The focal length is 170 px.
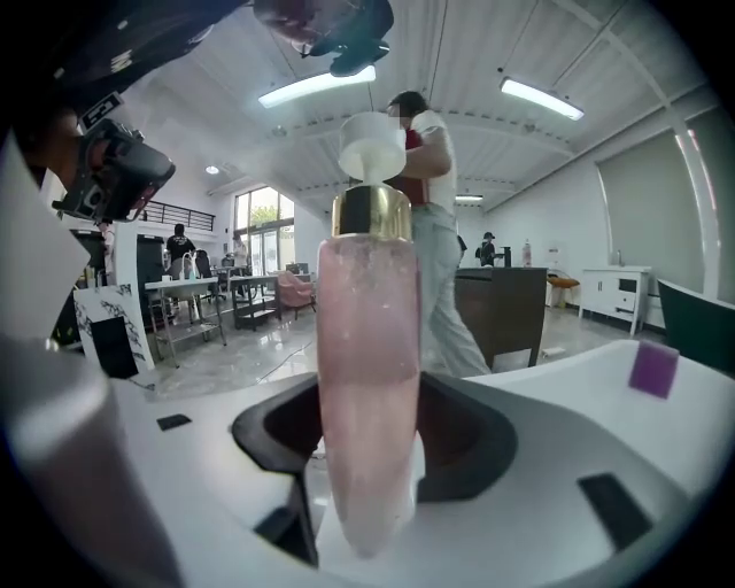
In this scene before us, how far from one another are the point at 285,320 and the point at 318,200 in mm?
3657

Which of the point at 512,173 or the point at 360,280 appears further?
the point at 512,173

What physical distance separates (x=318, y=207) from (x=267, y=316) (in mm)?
3923

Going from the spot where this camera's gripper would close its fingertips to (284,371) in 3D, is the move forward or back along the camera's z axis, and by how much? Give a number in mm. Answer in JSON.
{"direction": "forward", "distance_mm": 1154}

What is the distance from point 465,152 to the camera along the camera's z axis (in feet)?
7.751

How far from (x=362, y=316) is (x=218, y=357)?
2141 millimetres

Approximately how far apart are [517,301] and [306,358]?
5.652 feet

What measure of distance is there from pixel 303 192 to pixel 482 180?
14.167ft

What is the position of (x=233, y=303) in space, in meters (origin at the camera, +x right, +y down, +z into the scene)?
(-2.007, 0.182, 2.110)

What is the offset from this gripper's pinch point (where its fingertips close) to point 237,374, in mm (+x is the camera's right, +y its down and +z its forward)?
(-1118, 642, 1035)

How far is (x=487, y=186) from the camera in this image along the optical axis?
10.855ft

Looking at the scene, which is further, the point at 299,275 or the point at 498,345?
the point at 299,275

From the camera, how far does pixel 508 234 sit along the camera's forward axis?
12.695ft

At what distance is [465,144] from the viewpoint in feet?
7.050

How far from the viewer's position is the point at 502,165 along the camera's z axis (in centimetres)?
254.2

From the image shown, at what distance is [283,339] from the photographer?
192.5 cm

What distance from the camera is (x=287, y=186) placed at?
3.366 metres

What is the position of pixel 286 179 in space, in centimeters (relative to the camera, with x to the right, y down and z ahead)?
(-187.8, -242.4, 316.9)

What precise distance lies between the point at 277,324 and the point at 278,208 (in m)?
5.715

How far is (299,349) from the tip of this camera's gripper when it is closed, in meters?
1.820

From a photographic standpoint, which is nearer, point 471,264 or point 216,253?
point 471,264

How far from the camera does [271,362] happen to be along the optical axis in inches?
54.95

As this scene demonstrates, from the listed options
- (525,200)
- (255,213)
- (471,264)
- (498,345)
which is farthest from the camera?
(255,213)

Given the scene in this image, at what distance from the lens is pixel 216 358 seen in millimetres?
1339

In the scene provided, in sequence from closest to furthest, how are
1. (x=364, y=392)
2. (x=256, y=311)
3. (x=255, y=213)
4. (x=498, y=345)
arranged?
(x=364, y=392)
(x=498, y=345)
(x=256, y=311)
(x=255, y=213)

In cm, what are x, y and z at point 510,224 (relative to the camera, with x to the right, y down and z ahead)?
(360.7, -175.2, 369.8)

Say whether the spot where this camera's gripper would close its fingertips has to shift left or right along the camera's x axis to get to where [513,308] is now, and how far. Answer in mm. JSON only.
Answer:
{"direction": "right", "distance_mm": 891}
